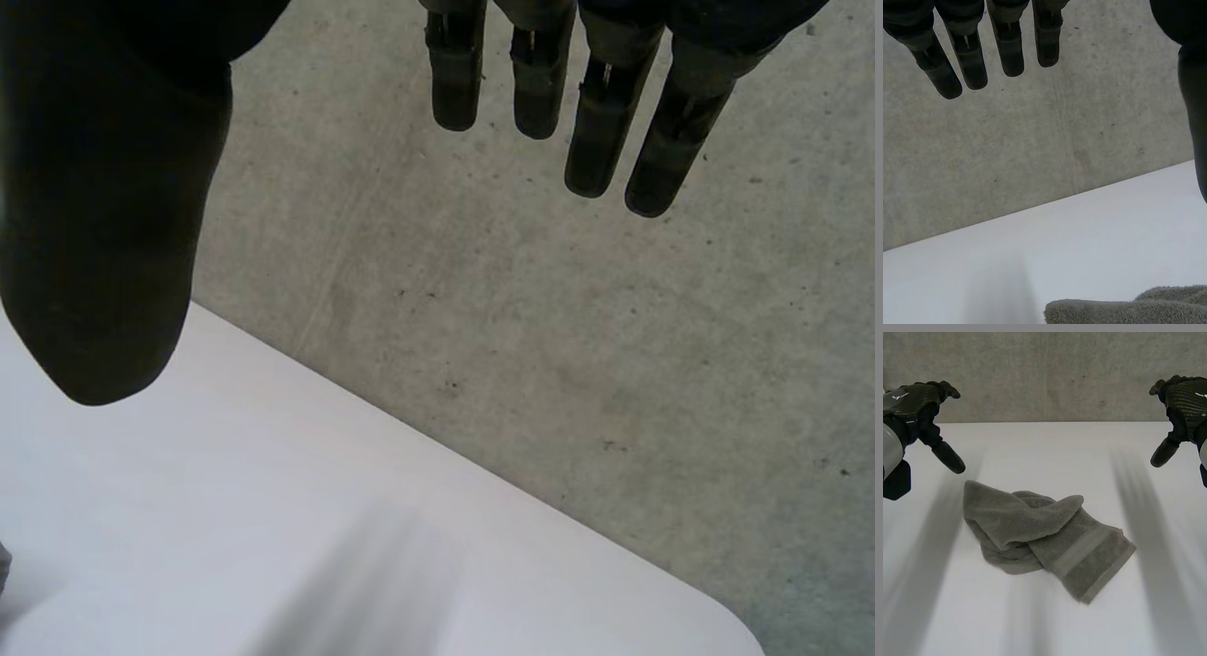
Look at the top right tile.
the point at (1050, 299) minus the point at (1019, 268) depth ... -3.5 inches
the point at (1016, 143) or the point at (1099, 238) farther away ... the point at (1016, 143)
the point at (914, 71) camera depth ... 23.4 inches
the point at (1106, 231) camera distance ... 20.6 inches
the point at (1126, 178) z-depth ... 30.2 inches
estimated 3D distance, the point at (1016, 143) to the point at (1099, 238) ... 12.4 inches
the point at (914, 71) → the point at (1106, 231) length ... 21.1 inches
